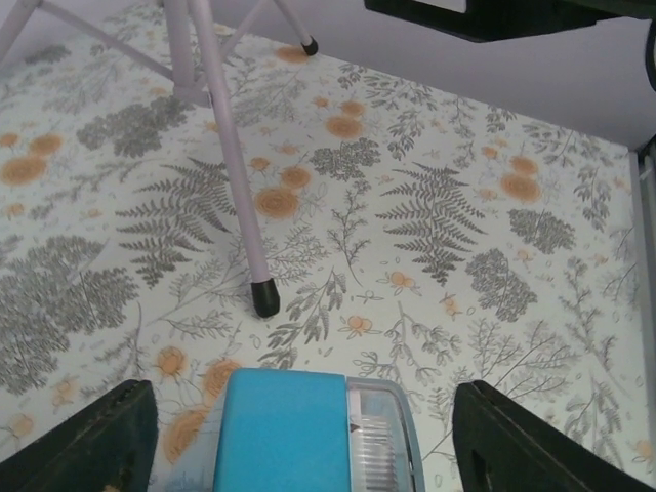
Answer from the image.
[INFO] which nearer the spot at pixel (x=589, y=201) vs the spot at pixel (x=451, y=456): spot at pixel (x=451, y=456)
[INFO] distant one of the spot at pixel (x=231, y=310), the spot at pixel (x=355, y=116): spot at pixel (x=355, y=116)
[INFO] distant one of the spot at pixel (x=262, y=216), the spot at pixel (x=218, y=91): spot at pixel (x=262, y=216)
